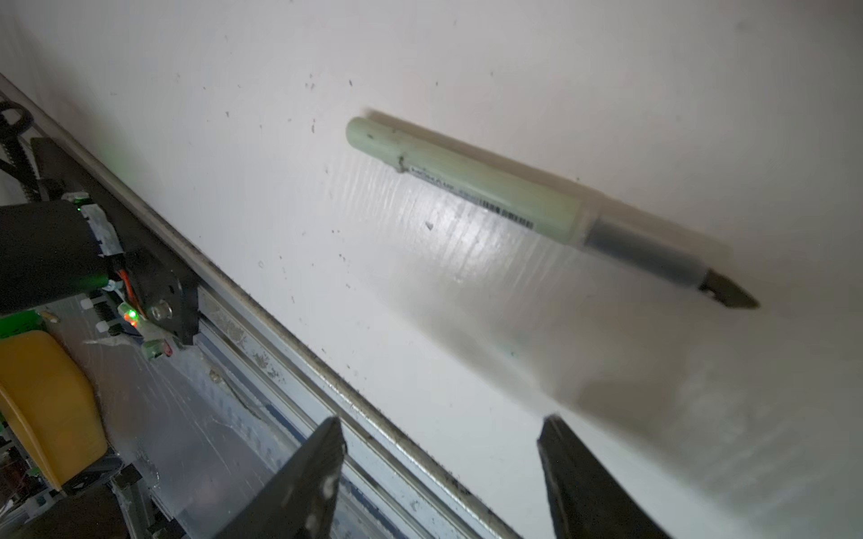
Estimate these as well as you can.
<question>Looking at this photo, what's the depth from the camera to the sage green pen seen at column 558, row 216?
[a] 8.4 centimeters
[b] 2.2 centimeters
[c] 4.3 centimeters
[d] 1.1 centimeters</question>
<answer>a</answer>
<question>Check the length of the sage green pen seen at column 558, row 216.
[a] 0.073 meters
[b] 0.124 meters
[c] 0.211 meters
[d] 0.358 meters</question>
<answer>b</answer>
